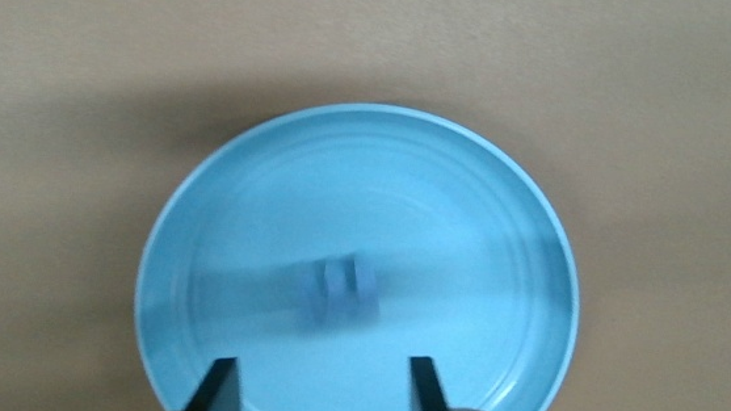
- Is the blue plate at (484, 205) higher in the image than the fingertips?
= Yes
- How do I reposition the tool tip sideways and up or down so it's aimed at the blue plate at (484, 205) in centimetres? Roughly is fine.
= 7 to the right; 5 up
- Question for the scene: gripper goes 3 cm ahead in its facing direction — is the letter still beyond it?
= Yes
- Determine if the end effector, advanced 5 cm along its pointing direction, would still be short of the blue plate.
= Yes
